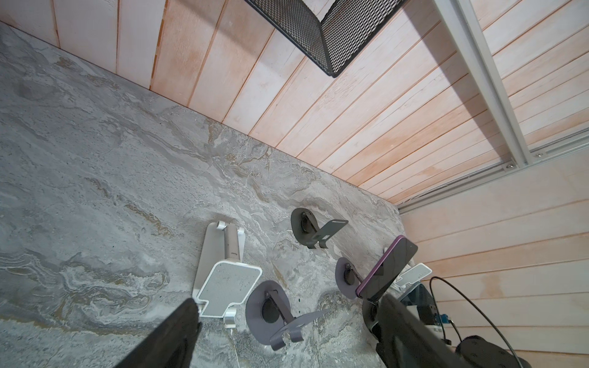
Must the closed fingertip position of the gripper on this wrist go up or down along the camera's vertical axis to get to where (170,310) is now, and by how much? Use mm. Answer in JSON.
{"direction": "down", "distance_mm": 94}

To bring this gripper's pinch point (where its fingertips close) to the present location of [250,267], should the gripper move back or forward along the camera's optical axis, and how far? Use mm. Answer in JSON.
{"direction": "forward", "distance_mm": 173}

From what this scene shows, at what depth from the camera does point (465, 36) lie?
30.6cm

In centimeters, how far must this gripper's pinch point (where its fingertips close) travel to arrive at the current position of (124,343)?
25.1

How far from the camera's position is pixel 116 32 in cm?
30.8

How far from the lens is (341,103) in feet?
1.46

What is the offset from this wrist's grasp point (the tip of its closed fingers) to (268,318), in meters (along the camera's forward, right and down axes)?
(0.241, -0.031, 0.143)

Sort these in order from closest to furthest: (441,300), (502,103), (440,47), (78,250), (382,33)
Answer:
(78,250)
(382,33)
(440,47)
(502,103)
(441,300)

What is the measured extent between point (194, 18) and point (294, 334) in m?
0.46

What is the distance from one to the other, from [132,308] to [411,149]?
679 millimetres

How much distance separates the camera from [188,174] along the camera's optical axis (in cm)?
35.1

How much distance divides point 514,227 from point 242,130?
827 mm

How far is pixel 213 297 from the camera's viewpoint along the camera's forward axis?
0.27 m

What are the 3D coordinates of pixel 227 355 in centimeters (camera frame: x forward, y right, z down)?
(28.5, -8.3, 21.3)

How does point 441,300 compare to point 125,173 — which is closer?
point 125,173

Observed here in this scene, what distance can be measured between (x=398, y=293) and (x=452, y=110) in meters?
0.48

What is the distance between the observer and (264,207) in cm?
42.1

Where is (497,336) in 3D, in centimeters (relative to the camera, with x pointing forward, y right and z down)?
(59.0, 60.1, 39.2)

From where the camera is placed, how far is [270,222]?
16.38 inches

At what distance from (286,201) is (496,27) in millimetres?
462

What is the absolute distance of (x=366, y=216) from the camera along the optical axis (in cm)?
65.4

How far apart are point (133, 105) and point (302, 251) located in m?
0.39

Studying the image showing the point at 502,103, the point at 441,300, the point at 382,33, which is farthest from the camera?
the point at 441,300

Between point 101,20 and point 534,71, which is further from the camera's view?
point 534,71

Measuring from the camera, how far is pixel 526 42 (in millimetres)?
365

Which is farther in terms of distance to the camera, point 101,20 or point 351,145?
point 351,145

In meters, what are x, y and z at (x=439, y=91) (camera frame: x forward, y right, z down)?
(0.440, 0.323, -0.196)
